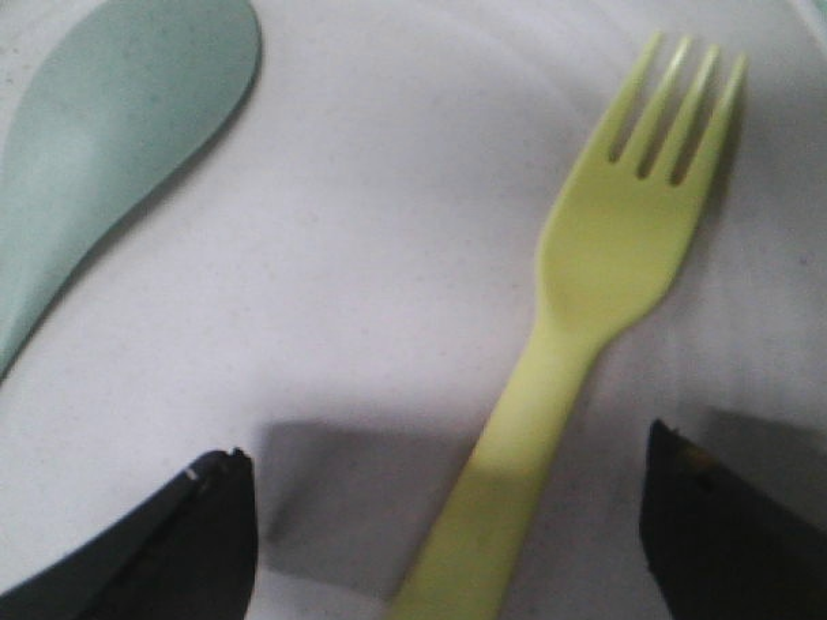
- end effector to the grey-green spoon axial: 0.038 meters
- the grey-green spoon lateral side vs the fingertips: left
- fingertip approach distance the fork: 0.026 meters
